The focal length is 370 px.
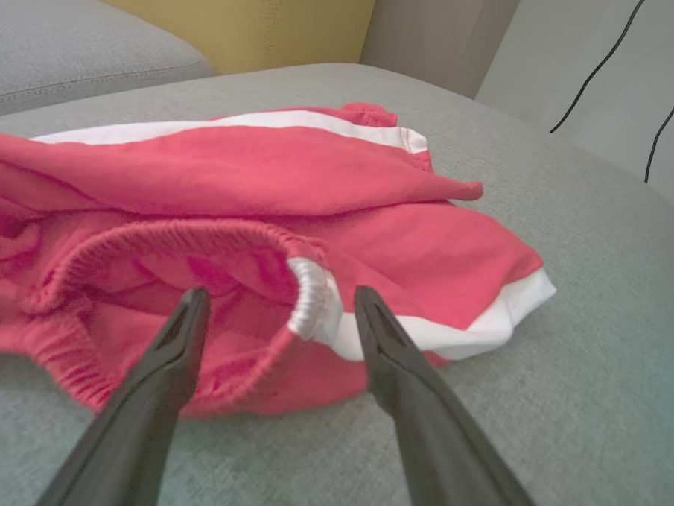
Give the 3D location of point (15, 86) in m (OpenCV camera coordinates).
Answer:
(-0.337, -0.178, 0.335)

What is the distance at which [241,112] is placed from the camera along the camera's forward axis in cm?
28.2

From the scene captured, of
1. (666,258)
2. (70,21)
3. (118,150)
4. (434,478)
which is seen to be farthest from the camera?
(70,21)

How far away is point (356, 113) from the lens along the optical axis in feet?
0.760

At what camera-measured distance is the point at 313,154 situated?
16.0cm

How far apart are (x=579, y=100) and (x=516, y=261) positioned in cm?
86.7

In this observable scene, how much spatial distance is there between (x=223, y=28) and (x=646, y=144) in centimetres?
84.0

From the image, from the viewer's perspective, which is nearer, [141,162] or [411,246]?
[141,162]

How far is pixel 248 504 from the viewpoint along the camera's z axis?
9.3 centimetres

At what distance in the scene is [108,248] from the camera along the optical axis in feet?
0.324

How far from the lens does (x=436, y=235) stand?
162 mm

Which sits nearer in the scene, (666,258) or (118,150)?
(118,150)

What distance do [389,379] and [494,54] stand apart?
0.986m

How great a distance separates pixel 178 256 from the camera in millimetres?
111

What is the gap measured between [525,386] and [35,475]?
178 millimetres

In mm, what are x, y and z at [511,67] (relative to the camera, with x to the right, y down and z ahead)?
(388, -417, 890)

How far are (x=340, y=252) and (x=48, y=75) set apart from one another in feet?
1.443

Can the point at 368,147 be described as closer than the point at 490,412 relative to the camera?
No

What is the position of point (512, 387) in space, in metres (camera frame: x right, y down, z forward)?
(0.072, 0.056, 0.159)

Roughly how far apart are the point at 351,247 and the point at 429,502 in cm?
9.7

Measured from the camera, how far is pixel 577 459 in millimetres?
147

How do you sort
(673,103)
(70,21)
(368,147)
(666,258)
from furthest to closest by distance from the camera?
(673,103) > (70,21) > (666,258) > (368,147)

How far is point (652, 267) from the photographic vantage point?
0.293 m
